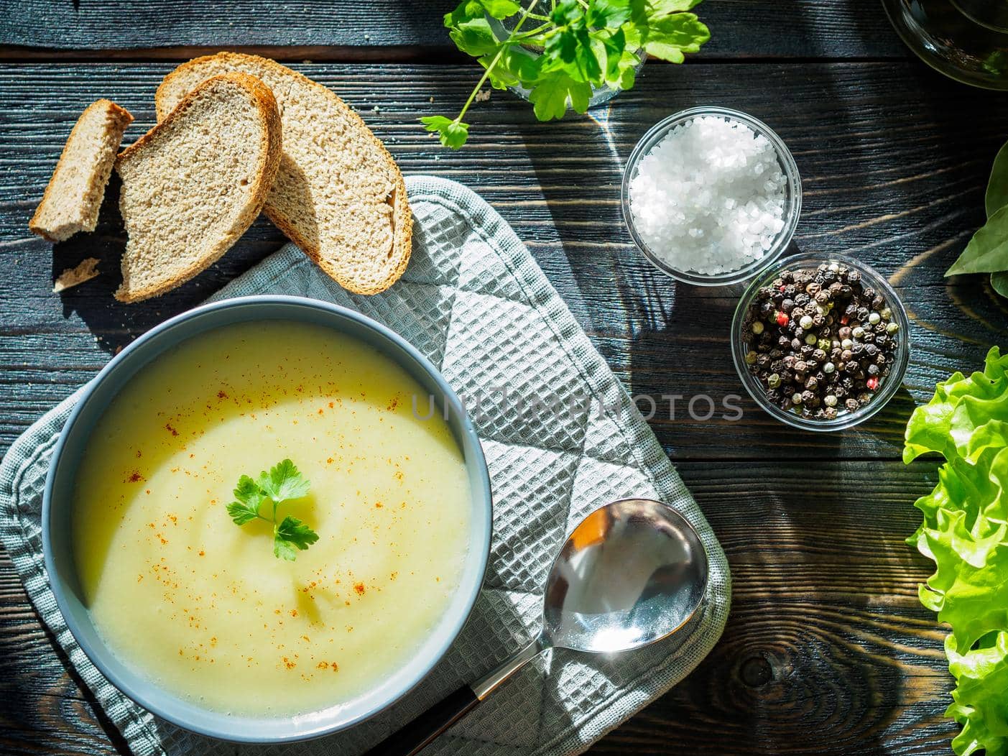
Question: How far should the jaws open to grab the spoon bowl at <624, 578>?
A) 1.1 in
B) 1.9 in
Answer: B)

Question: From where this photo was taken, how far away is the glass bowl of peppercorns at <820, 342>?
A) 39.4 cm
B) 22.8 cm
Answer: A)

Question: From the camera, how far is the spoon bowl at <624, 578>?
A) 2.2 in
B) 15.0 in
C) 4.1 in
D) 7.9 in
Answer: B)

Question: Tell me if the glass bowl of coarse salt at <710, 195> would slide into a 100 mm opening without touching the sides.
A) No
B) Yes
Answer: B)

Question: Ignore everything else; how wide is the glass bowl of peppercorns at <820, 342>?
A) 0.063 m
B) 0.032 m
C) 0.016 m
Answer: A)

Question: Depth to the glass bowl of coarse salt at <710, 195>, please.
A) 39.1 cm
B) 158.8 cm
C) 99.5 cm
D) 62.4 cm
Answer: A)

